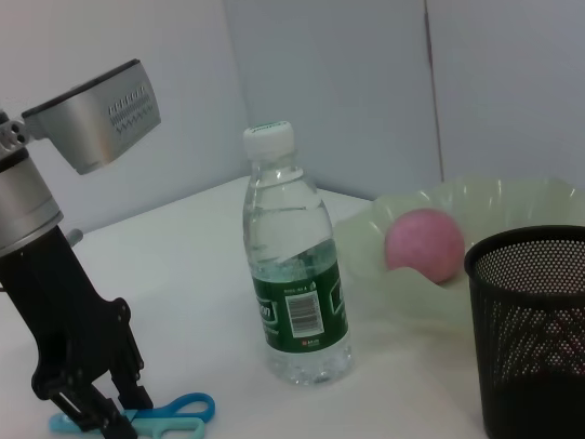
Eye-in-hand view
So how far away from us is the pale fruit plate in this picture (inches)? No need to be exact.
Maybe 23 inches.
Before I go further, how long is the bottle (inches)? No need to be exact.
Estimated 7 inches.
Would the bottle make it through a 1 inch-wide passage?
No
